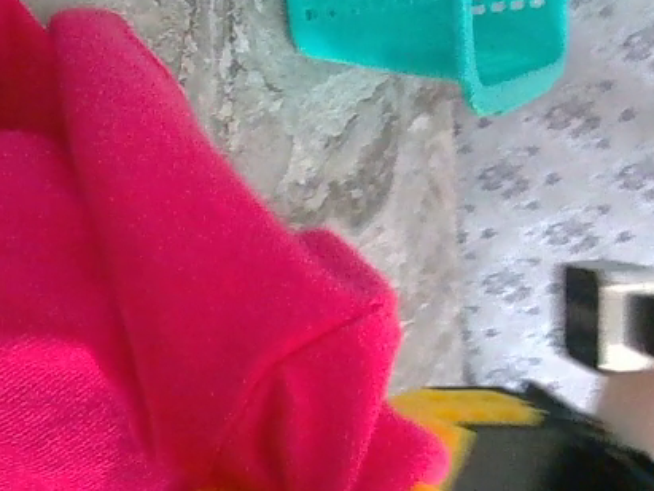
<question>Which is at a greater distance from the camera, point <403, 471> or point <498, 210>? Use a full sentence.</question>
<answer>Comparing point <403, 471> with point <498, 210>, the object at greater depth is point <498, 210>.</answer>
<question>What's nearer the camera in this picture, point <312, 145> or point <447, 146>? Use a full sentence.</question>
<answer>Depth-wise, of point <312, 145> and point <447, 146>, the nearer is point <312, 145>.</answer>
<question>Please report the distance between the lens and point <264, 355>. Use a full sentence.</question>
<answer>The range from the camera to point <264, 355> is 79 mm.</answer>
